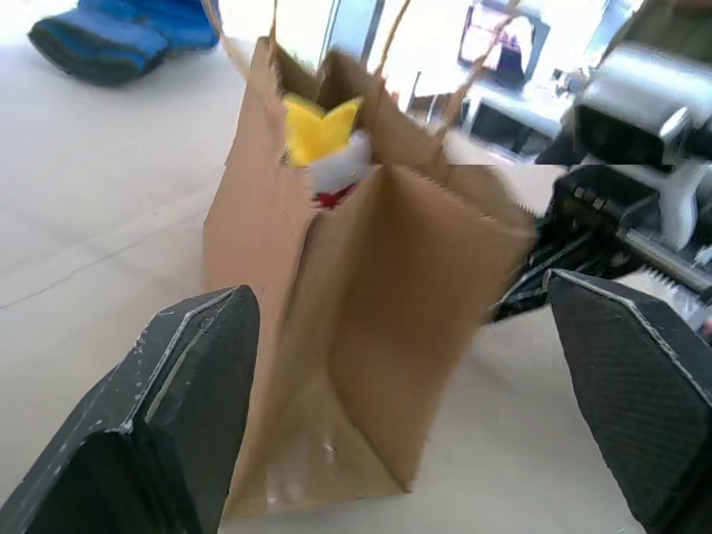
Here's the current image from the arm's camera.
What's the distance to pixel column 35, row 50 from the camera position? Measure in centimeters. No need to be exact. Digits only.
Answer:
48
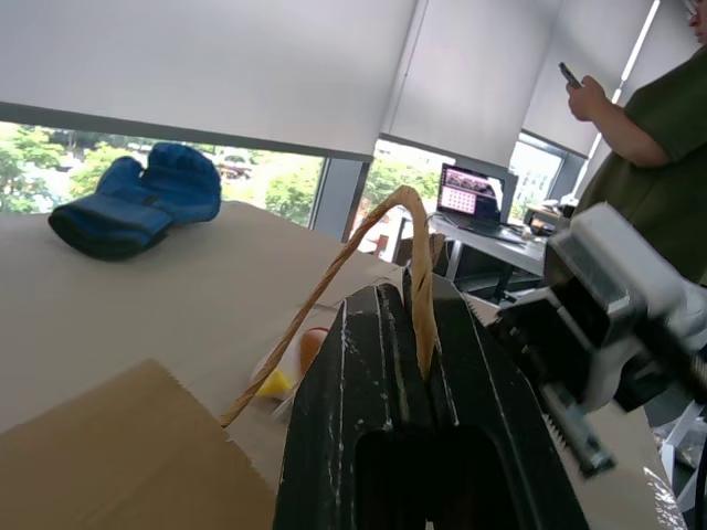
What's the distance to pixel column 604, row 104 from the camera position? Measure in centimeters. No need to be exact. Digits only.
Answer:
92
